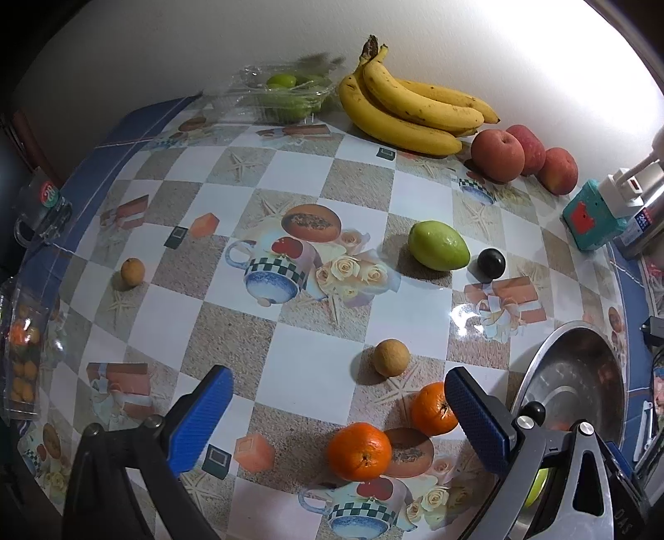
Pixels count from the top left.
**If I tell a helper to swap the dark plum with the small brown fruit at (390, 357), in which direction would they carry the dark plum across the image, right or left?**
left

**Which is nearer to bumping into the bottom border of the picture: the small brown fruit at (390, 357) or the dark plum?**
the small brown fruit

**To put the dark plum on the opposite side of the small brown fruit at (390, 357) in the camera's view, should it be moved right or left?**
left

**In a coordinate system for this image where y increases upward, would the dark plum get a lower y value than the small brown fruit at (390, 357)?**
no

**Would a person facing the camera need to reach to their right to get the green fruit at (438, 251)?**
no

